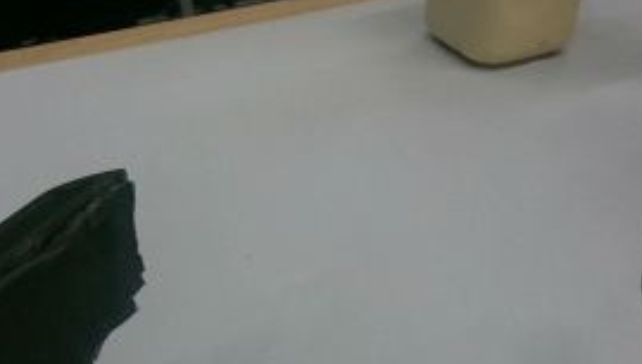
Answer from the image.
Please identify which of the spot at pixel (303, 82) and the spot at pixel (533, 155) is nearest the camera. The spot at pixel (533, 155).
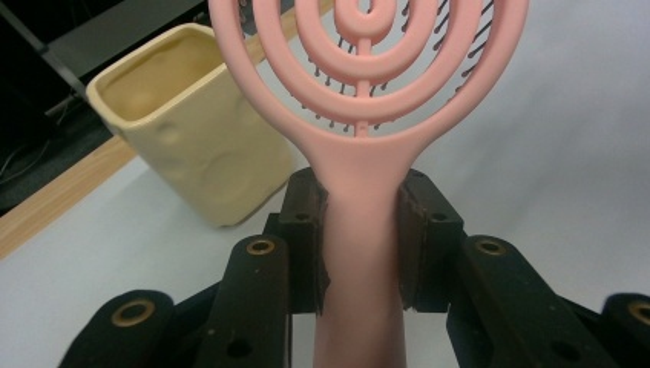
Please identify which of the spot at pixel (114, 146) and the spot at pixel (198, 281) is nearest the camera. The spot at pixel (198, 281).
